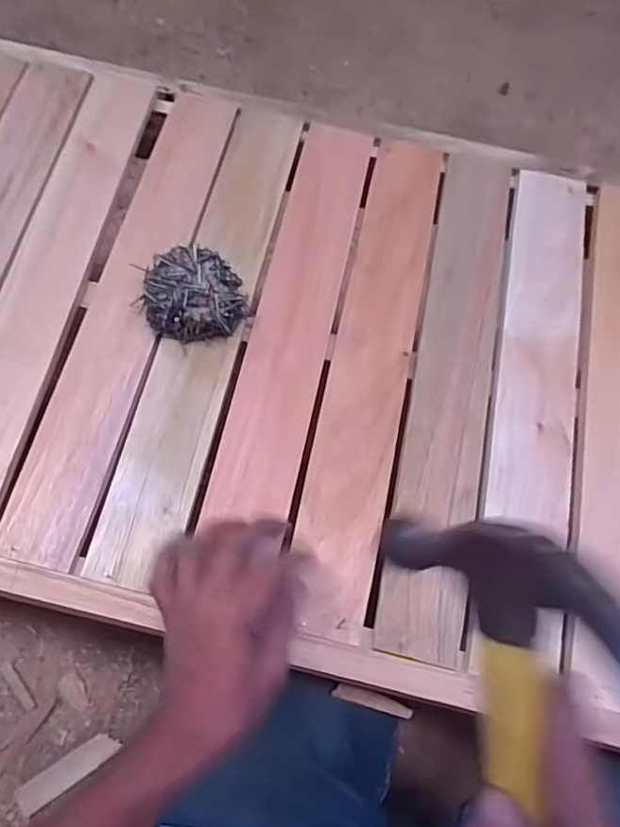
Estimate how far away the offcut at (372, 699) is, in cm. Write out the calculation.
Opposite edges: (335, 688), (411, 713)
Physical size: about 7.5 cm
Size in pixels = sqrt((411 - 335)^2 + (713 - 688)^2) = 80 px
Focal length: about 560 px
Depth = focal length * physical size / size in pixels = 560 * 7.5 / 80 = 52.5 cm
